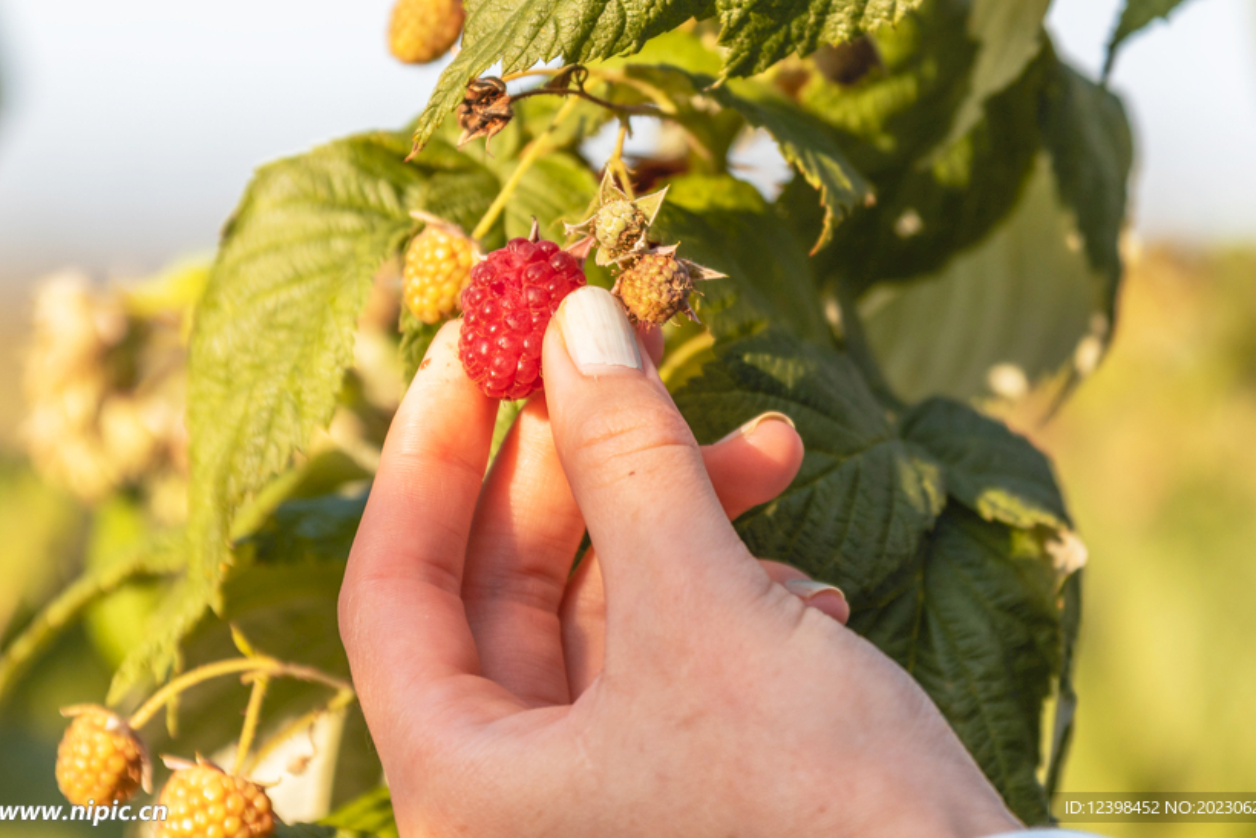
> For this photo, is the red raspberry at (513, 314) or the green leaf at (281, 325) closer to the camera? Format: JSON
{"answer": "red raspberry"}
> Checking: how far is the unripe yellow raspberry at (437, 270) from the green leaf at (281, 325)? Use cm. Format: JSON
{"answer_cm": 3.3}
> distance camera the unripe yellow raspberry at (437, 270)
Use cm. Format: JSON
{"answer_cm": 22.6}
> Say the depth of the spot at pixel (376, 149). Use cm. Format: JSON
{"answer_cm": 25.6}
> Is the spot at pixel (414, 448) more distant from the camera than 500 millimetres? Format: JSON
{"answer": false}
